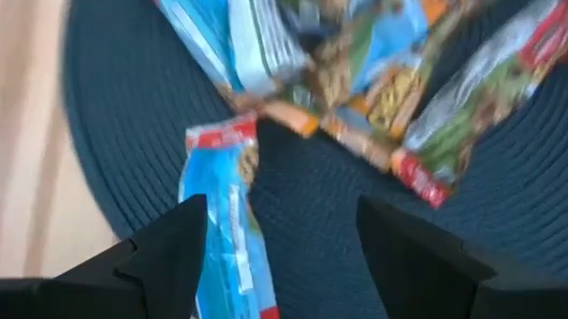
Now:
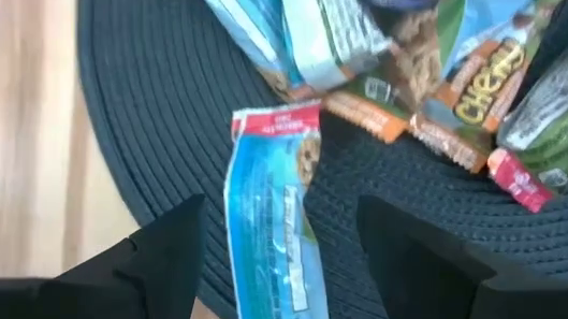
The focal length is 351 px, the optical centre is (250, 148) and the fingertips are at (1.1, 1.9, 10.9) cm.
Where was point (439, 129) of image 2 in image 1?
[357, 135]
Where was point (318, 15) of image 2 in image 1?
[255, 37]
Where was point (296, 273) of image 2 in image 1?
[242, 259]
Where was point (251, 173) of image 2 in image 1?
[202, 178]
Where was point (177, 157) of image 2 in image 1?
[144, 161]
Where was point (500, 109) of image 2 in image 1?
[403, 119]
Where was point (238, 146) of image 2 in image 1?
[191, 158]
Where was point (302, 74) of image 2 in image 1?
[243, 84]
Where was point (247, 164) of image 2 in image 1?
[198, 172]
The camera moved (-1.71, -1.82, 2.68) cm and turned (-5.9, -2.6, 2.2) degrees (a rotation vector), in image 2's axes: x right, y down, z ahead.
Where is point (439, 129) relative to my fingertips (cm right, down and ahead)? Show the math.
In image 1: (357, 135)
Lens distortion: small
With the camera's turn undone = (357, 135) rotated by (5.9, 2.6, -2.2) degrees = (375, 94)
Shift in x = 375 - 439 = -64 px
Pixels from centre = 375 - 250 = 125 px
Depth = (focal length * move right - pixels from centre * move ahead) / shift = (351 * (-1.71) - 125 * 2.68) / (-64) = (-600.21 - 335) / (-64) = -935.21 / (-64) = 14.6 cm
Right of the camera = (x - centre x) * depth / focal length = (439 - 250) * 14.6 / 351 = 7.9 cm
Down from the camera = (y - centre y) * depth / focal length = (129 - 148) * 14.6 / 351 = -0.8 cm
Offset = (right, down, depth) - fingertips = (7.9, -0.8, 14.6) - (1.1, 1.9, 10.9) = (6.8, -2.7, 3.7) cm
If I closed now, would that point be between the fingertips? no
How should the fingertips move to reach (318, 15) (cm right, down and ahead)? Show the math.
In image 1: (255, 37)
Lens distortion: small
With the camera's turn undone = (255, 37) rotated by (5.9, 2.6, -2.2) degrees = (266, -5)
Shift in x = 266 - 318 = -52 px
Pixels from centre = 266 - 250 = 16 px
Depth = (focal length * move right - pixels from centre * move ahead) / shift = (351 * (-1.71) - 16 * 2.68) / (-52) = (-600.21 - 42.88) / (-52) = -643.09 / (-52) = 12.4 cm
Right of the camera = (x - centre x) * depth / focal length = (318 - 250) * 12.4 / 351 = 2.4 cm
Down from the camera = (y - centre y) * depth / focal length = (15 - 148) * 12.4 / 351 = -4.7 cm
Offset = (right, down, depth) - fingertips = (2.4, -4.7, 12.4) - (1.1, 1.9, 10.9) = (1.3, -6.6, 1.5) cm
If I closed now, would that point be between the fingertips? no
